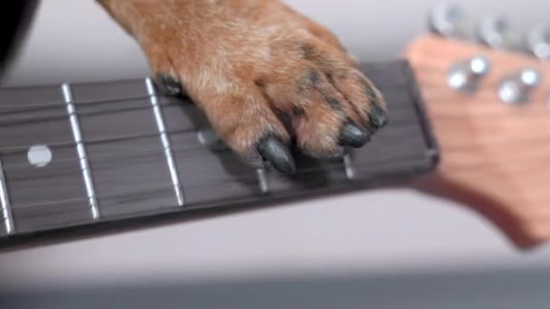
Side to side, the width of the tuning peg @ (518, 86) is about 1.2 centimeters.
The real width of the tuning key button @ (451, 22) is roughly 1.4 centimeters.
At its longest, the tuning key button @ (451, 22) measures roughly 1.9 centimeters.
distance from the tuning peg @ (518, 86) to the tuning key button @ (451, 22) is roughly 3.9 centimeters
